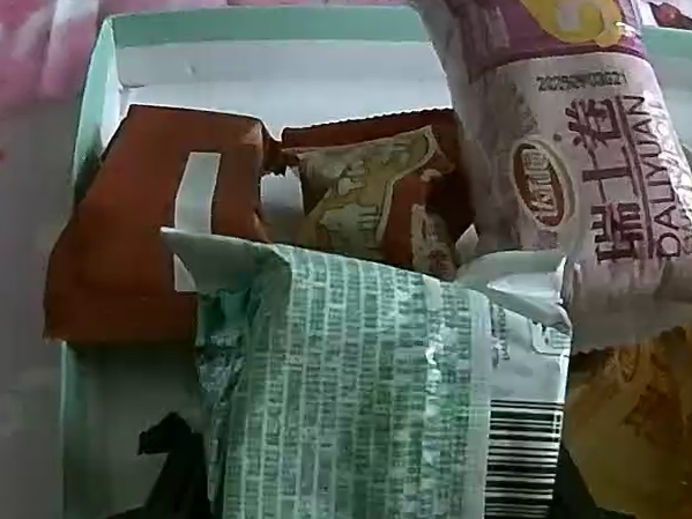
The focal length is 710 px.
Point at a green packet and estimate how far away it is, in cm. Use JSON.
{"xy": [366, 460], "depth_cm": 9.5}
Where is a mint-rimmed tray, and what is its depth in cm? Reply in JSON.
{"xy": [90, 123], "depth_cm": 18.9}
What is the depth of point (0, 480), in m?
0.152
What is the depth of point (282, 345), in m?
0.097
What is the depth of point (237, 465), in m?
0.093
